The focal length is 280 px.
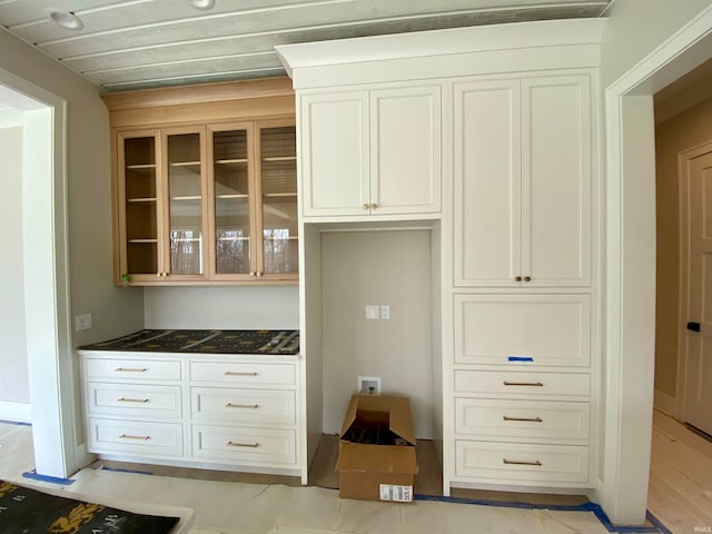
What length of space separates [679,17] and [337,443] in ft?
9.67

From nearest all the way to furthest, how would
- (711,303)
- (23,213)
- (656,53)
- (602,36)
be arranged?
1. (656,53)
2. (602,36)
3. (23,213)
4. (711,303)

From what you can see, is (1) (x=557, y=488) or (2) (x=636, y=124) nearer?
(2) (x=636, y=124)

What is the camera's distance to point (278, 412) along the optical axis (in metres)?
1.81

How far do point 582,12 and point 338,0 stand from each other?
132 centimetres

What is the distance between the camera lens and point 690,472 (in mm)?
1835

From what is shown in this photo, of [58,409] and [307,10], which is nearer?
[307,10]

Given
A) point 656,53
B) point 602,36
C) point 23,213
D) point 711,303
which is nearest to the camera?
point 656,53

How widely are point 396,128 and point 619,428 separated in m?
2.01

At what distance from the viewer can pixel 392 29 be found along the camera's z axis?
1.67m

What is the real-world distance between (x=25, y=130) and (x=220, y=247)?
53.4 inches

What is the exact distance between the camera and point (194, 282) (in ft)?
7.14

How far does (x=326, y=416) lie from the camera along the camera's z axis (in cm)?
229

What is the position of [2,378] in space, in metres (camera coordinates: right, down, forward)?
(-3.15, 1.00, 2.52)

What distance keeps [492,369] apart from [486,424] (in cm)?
32

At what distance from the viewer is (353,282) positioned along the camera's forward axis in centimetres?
222

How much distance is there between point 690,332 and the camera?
2320 millimetres

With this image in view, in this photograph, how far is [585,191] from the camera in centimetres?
154

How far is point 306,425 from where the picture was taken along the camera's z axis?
179cm

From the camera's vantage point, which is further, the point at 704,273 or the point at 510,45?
the point at 704,273

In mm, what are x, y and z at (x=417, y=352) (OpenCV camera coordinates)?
(476, 657, 2184)

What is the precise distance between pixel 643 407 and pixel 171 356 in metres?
2.72

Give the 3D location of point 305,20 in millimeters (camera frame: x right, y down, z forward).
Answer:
(-283, -1378, 1583)
